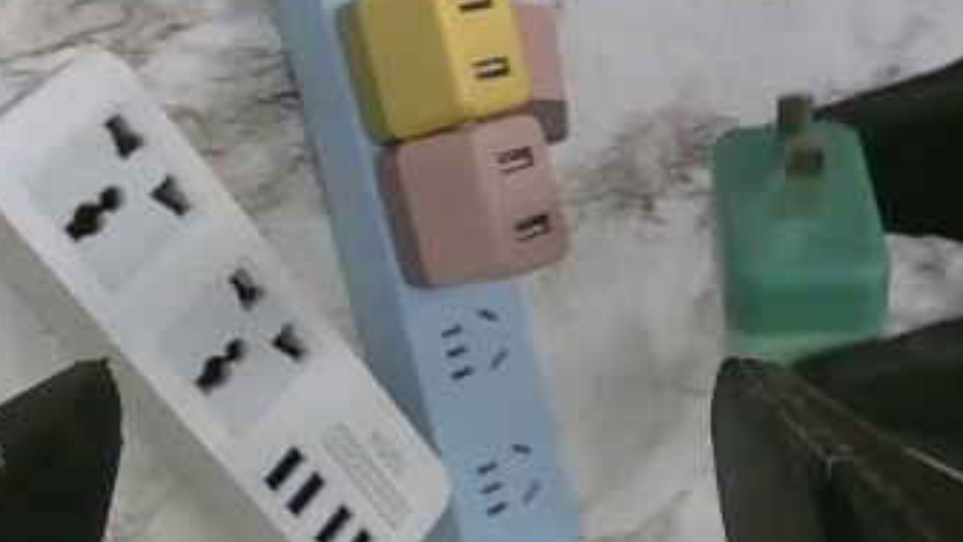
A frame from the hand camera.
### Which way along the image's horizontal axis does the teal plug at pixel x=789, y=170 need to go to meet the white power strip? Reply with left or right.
left

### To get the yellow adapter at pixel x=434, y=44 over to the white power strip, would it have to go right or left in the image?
left

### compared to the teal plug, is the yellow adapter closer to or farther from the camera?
farther

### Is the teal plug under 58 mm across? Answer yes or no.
yes

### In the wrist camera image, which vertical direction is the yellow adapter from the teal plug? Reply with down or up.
up

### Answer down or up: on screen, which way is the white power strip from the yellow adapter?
down

